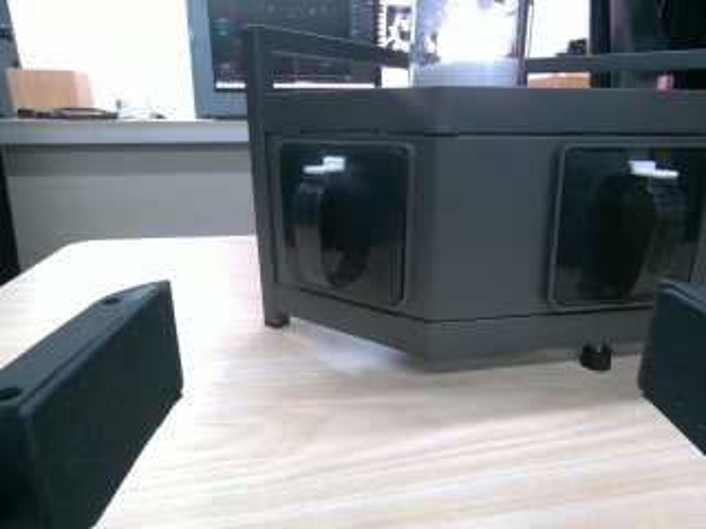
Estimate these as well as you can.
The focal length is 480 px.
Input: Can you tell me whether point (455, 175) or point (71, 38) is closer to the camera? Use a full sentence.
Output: Comparing point (455, 175) and point (71, 38), the smaller distance from the camera belongs to point (455, 175).
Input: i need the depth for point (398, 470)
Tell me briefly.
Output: The distance from the camera to point (398, 470) is 14.5 centimetres.
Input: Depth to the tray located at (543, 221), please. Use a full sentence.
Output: The camera's distance to the tray located at (543, 221) comes out to 17.7 centimetres.
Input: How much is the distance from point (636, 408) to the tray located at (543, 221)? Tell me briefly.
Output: Straight-line distance, point (636, 408) to the tray located at (543, 221): 7.8 centimetres.
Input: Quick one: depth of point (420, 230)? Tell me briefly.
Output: Point (420, 230) sits 16.8 centimetres from the camera.
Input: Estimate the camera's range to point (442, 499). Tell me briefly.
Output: Looking through the camera, point (442, 499) is about 13.4 centimetres away.
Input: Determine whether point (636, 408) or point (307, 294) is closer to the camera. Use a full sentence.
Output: Of point (636, 408) and point (307, 294), the one in front from the camera's view is point (636, 408).
